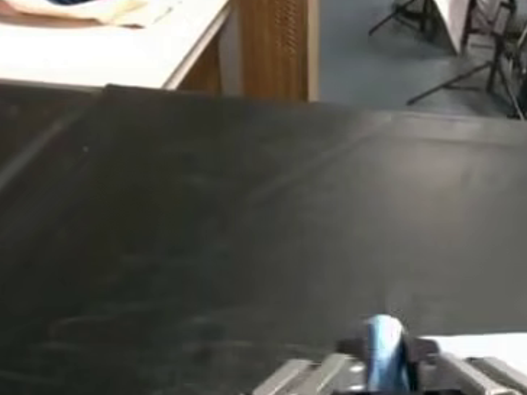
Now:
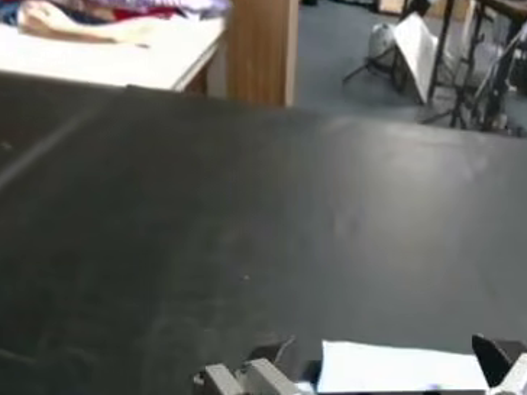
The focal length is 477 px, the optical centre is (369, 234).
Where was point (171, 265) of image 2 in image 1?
out of view
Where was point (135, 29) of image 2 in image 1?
[122, 5]
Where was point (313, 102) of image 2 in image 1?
[338, 59]
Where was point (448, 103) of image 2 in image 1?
[485, 53]
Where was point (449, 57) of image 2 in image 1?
[484, 0]
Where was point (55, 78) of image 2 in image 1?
[18, 82]
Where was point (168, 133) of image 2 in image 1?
[156, 158]
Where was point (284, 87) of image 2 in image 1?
[307, 57]
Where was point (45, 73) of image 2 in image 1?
[8, 74]
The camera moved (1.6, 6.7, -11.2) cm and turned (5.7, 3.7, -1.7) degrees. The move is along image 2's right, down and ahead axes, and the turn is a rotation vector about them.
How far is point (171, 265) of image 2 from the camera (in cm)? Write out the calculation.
Same point in image 1: out of view, so can't triangulate
Estimated depth ≈ 29.1 cm
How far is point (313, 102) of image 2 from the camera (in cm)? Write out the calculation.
Same point in image 1: (338, 59)
Lens distortion: small
With the camera's turn undone = (338, 59) rotated by (-5.7, -3.7, 1.7) degrees = (313, 109)
Disparity in y = 109 - 102 = 7 px, too small to triangulate
Estimated depth ≈ 281.0 cm
